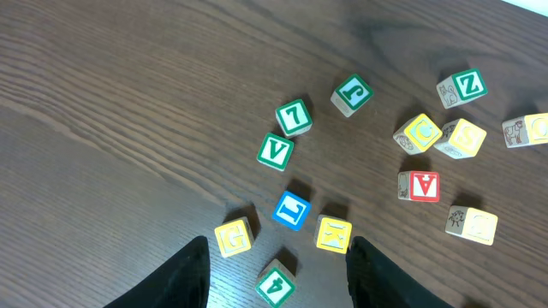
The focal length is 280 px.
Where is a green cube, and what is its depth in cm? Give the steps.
Pixel: (294, 118)
Endpoints: (286, 103), (301, 134)
Size in the image = √((301 − 286)² + (134 − 103)²) = 34 px
True size ≈ 3.4 cm
Depth = focal length × true size ÷ size in the image = 280 × 3.4 ÷ 34 = 28.0 cm
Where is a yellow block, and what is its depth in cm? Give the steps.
Pixel: (468, 135)
Endpoints: (454, 131), (481, 144)
Size in the image = √((481 − 454)² + (144 − 131)²) = 30 px
True size ≈ 3.0 cm
Depth = focal length × true size ÷ size in the image = 280 × 3.0 ÷ 30 = 28.0 cm
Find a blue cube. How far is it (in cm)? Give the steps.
Pixel: (289, 214)
Endpoints: (284, 225), (299, 198)
Size in the image = √((299 − 284)² + (225 − 198)²) = 31 px
True size ≈ 3.0 cm
Depth = focal length × true size ÷ size in the image = 280 × 3.0 ÷ 31 = 27.1 cm
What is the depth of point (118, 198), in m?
0.309
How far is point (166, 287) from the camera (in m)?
0.062
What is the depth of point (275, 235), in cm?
30.1
